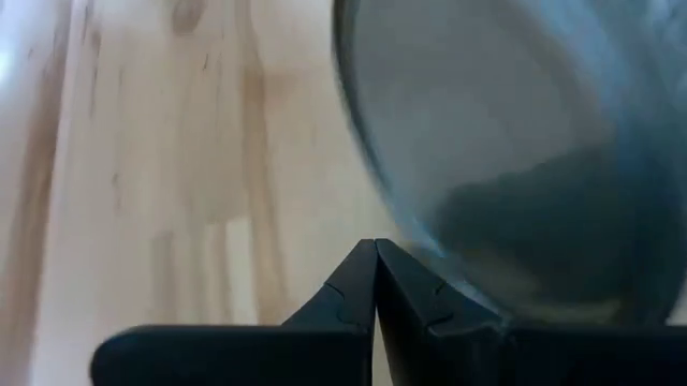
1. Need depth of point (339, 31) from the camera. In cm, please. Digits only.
14.3
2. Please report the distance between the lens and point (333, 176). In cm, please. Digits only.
12.6
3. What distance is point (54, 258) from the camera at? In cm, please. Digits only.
13.6
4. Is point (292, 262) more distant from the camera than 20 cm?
no
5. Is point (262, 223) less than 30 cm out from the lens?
yes
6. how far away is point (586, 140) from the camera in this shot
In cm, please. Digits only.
10.9
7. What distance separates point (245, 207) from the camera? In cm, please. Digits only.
12.9
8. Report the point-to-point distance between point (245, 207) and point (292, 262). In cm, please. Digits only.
2.8
